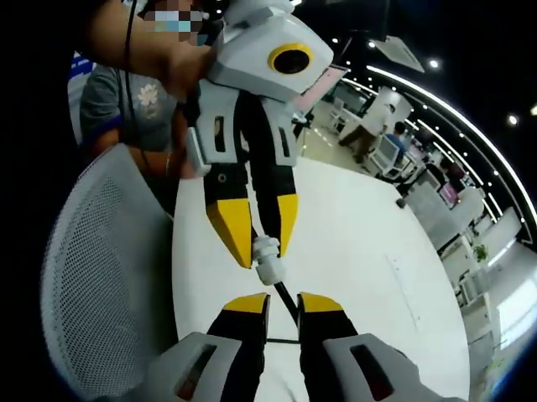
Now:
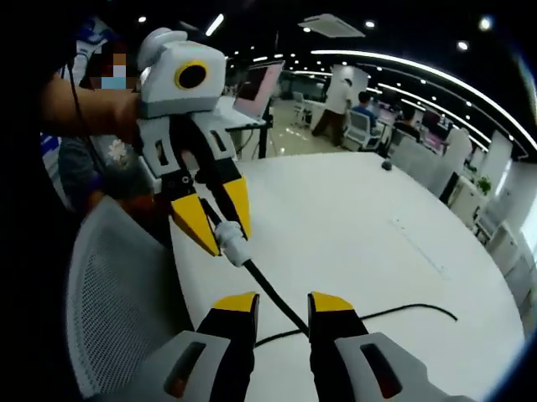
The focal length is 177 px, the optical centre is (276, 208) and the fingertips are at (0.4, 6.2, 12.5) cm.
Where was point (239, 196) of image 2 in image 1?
[289, 213]
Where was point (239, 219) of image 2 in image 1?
[280, 236]
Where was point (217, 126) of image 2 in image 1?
[286, 125]
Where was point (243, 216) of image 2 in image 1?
[285, 234]
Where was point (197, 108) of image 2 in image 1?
[273, 95]
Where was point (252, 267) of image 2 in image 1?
[281, 288]
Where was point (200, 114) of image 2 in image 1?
[272, 102]
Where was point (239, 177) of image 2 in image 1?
[294, 191]
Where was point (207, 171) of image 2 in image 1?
[261, 171]
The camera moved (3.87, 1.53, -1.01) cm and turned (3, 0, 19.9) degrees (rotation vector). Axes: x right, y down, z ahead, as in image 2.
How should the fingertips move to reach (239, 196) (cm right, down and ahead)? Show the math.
Match in image 1: (289, 213)
Lens distortion: small
Corrected for the turn = (289, 213) rotated by (-3, 0, -19.9) degrees = (292, 217)
Shift in x = 292 - 239 = 53 px
Pixels from centre = 292 - 276 = 16 px
Depth = (focal length · move right - pixels from centre · move ahead) / shift = (177 · 3.87 - 16 · (-1.01)) / 53 = (684.99 - (-16.16)) / 53 = 701.15 / 53 = 13.2 cm
Right of the camera = (x - centre x) · depth / focal length = (239 - 276) · 13.2 / 177 = -2.8 cm
Down from the camera = (y - centre y) · depth / focal length = (196 - 208) · 13.2 / 177 = -0.9 cm
Offset = (right, down, depth) - fingertips = (-2.8, -0.9, 13.2) - (0.4, 6.2, 12.5) = (-3.2, -7.1, 0.7) cm
Would the fingertips close on that exact spot? no
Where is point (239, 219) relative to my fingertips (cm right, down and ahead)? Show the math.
Match in image 1: (280, 236)
Lens distortion: small
Corrected for the turn = (280, 236) rotated by (-3, 0, -19.9) degrees = (291, 242)
Shift in x = 291 - 239 = 52 px
Pixels from centre = 291 - 276 = 15 px
Depth = (focal length · move right - pixels from centre · move ahead) / shift = (177 · 3.87 - 15 · (-1.01)) / 52 = (684.99 - (-15.15)) / 52 = 700.14 / 52 = 13.5 cm
Right of the camera = (x - centre x) · depth / focal length = (239 - 276) · 13.5 / 177 = -2.8 cm
Down from the camera = (y - centre y) · depth / focal length = (219 - 208) · 13.5 / 177 = 0.8 cm
Offset = (right, down, depth) - fingertips = (-2.8, 0.8, 13.5) - (0.4, 6.2, 12.5) = (-3.2, -5.4, 1.0) cm
Would the fingertips close on that exact spot? no
